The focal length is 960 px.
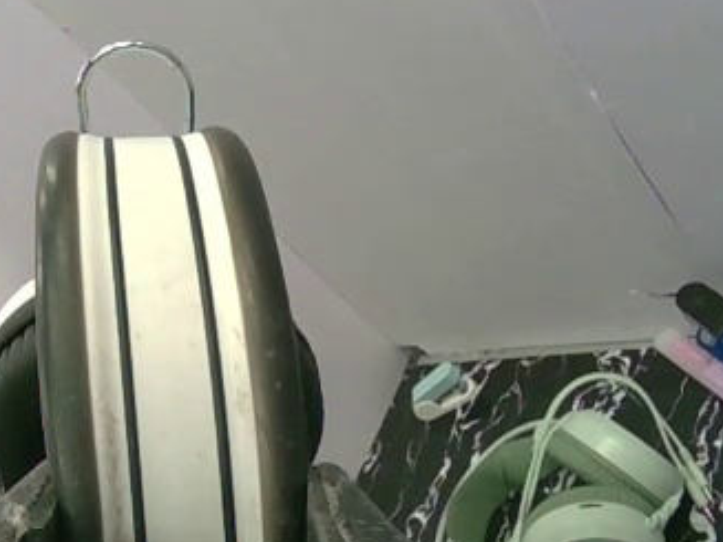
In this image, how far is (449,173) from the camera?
86.7 cm

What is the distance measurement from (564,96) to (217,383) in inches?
25.90

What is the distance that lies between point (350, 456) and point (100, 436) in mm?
960

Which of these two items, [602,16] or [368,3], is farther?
[368,3]

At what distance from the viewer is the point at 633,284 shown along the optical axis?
0.878 m

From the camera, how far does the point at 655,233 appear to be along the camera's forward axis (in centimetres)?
82.1

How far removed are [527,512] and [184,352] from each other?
0.643 m

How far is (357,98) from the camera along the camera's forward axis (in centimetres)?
84.2

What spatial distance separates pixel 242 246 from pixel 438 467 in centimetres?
84.4

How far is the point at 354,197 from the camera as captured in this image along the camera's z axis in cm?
95.3

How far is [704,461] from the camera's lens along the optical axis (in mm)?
772

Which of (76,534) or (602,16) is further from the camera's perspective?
(602,16)

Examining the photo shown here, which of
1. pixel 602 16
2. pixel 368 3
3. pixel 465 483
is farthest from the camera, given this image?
pixel 465 483

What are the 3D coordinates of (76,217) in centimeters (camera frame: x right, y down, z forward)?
(-4.2, -0.8, 13.9)

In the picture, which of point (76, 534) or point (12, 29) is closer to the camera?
point (76, 534)

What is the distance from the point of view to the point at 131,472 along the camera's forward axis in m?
0.123

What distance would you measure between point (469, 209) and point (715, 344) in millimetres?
235

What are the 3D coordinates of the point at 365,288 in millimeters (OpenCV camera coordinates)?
(1, 21, 1067)

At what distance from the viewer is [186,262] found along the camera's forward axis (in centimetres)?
13.8

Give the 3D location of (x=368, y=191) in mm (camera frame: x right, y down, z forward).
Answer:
(2, -74, 936)

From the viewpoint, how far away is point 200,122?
95.7 centimetres

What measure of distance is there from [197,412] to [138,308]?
1.8 centimetres

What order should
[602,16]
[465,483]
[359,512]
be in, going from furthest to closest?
[465,483]
[602,16]
[359,512]
